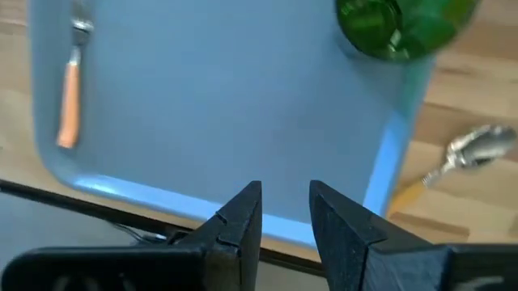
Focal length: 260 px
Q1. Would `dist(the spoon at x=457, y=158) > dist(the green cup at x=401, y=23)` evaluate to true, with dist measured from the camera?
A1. yes

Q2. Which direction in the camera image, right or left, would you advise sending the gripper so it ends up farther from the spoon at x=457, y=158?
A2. left

